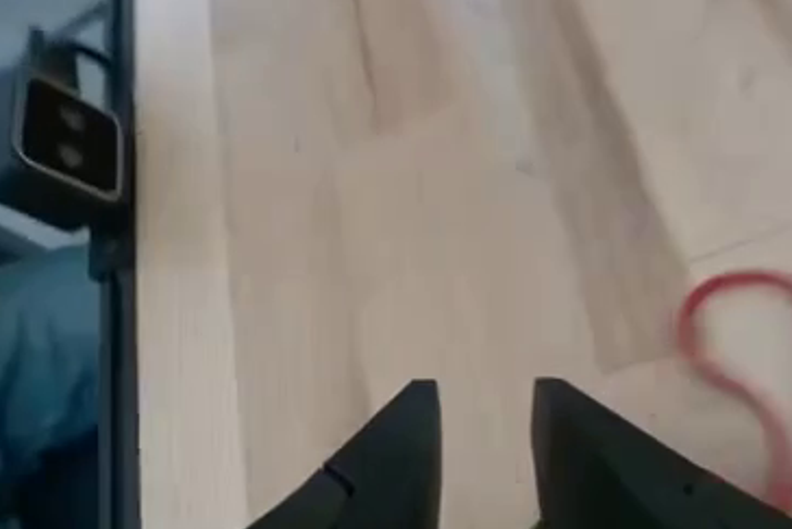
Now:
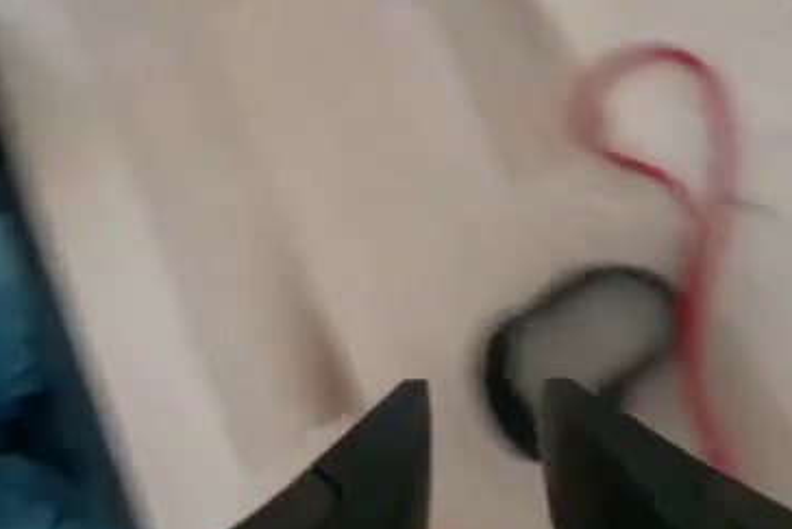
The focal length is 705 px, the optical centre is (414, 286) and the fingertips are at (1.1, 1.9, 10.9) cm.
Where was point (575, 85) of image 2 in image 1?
[682, 298]
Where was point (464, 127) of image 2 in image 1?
[562, 307]
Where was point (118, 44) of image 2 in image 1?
[256, 157]
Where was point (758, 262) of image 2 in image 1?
out of view
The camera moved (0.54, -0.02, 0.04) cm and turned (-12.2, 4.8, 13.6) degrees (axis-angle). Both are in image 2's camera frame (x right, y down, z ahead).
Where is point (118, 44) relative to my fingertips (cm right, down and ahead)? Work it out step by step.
In image 1: (256, 157)
Lens distortion: small, but the parallax is too slight for a reliable depth
Depth ≈ 24.2 cm
Right of the camera = (x - centre x) × depth / focal length = (118 - 414) × 24.2 / 705 = -10.2 cm
Down from the camera = (y - centre y) × depth / focal length = (44 - 286) × 24.2 / 705 = -8.3 cm
From the fingertips = (right, down, depth) - fingertips = (-10.2, -8.3, 24.2) - (1.1, 1.9, 10.9) = (-11.3, -10.2, 13.3) cm
Would closing now pinch that exact spot? no
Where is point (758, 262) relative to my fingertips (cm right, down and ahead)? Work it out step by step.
In image 1: out of view, so can't triangulate
Depth ≈ 15.7 cm
Right of the camera = (x - centre x) × depth / focal length = (758 - 414) × 15.7 / 705 = 7.7 cm
Down from the camera = (y - centre y) × depth / focal length = (262 - 286) × 15.7 / 705 = -0.5 cm
From the fingertips = (right, down, depth) - fingertips = (7.7, -0.5, 15.7) - (1.1, 1.9, 10.9) = (6.6, -2.4, 4.8) cm
Would closing now pinch that exact spot? no
